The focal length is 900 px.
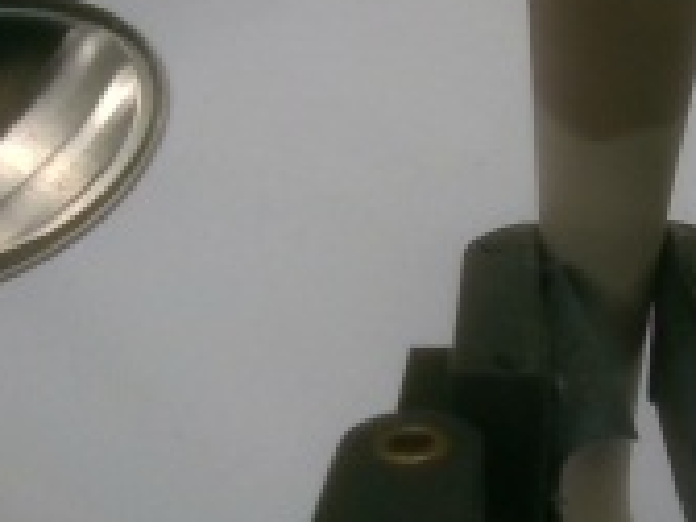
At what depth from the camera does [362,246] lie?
0.30m

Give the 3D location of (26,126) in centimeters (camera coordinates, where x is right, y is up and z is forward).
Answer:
(-11.1, 4.8, 34.3)

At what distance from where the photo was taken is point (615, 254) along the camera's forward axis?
89 mm

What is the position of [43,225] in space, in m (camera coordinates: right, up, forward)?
(-0.097, 0.012, 0.319)

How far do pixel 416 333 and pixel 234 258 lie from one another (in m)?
0.07

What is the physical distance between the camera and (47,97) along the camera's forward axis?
0.35 metres

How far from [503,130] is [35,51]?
7.04 inches

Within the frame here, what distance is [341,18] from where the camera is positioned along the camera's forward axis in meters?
0.37

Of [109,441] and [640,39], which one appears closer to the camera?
[640,39]

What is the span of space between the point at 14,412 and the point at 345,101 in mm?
150

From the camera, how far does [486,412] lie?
0.247ft

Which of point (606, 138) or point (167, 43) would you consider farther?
point (167, 43)

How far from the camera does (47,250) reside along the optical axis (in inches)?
12.36

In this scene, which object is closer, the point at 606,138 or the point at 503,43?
the point at 606,138

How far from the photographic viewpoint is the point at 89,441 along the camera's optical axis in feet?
0.90

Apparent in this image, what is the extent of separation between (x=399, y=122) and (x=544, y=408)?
26.3cm

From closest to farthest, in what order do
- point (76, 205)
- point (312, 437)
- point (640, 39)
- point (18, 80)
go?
1. point (640, 39)
2. point (312, 437)
3. point (76, 205)
4. point (18, 80)

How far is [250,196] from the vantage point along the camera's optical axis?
12.57 inches

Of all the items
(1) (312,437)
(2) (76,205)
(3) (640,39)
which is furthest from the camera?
(2) (76,205)

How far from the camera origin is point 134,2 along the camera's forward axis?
1.270ft

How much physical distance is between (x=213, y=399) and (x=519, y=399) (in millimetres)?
211

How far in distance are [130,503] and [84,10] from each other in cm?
20.4

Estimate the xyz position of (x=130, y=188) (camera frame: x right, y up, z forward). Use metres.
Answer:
(-0.072, 0.025, 0.328)
